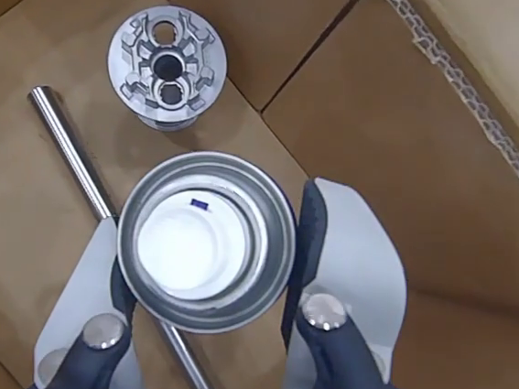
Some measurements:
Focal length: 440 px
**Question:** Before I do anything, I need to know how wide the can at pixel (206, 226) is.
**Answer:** 0.039 m.

